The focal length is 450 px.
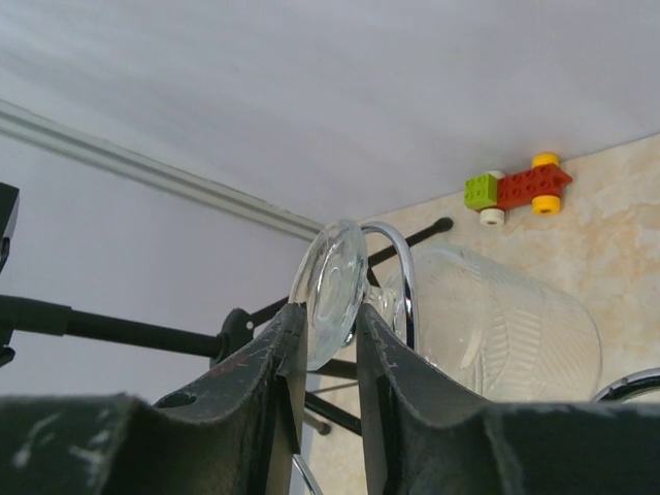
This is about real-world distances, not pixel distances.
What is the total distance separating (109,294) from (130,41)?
32.8 centimetres

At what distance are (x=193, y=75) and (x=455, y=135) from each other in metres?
0.274

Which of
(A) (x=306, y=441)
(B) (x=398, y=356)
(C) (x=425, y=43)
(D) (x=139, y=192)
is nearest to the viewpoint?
(B) (x=398, y=356)

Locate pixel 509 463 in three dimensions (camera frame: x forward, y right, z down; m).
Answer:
(0.031, 0.013, 0.015)

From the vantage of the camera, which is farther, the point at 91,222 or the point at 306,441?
the point at 306,441

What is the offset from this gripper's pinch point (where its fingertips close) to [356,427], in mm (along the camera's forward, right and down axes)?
(223, 23, 130)

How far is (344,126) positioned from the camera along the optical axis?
48.8 cm

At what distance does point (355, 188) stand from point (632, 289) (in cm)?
35.7

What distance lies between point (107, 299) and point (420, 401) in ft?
1.966

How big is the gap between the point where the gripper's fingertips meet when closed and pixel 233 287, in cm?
56.8

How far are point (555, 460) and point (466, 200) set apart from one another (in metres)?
0.502

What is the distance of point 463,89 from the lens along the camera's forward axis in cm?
40.1

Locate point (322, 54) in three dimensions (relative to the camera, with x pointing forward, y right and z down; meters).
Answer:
(0.387, -0.007, -0.168)

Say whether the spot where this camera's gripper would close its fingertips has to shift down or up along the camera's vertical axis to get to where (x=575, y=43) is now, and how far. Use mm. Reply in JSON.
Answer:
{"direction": "up", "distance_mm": 176}

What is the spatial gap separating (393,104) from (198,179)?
34.2 cm

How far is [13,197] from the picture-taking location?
43.9 cm

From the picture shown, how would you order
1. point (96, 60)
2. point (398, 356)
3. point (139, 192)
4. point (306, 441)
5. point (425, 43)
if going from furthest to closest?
point (306, 441), point (139, 192), point (96, 60), point (425, 43), point (398, 356)

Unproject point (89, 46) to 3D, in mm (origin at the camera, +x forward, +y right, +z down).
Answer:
(417, -224, -187)

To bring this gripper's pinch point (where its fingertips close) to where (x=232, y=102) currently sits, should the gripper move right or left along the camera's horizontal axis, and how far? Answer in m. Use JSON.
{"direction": "left", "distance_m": 0.103}

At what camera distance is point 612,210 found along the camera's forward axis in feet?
1.369

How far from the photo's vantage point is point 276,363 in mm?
95

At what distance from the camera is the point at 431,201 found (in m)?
0.618

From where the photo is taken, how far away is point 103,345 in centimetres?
57.5

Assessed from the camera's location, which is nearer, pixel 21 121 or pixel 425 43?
pixel 425 43

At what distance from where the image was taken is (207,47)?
0.398 meters

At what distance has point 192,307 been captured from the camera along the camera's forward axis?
25.70 inches

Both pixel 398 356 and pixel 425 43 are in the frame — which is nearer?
pixel 398 356
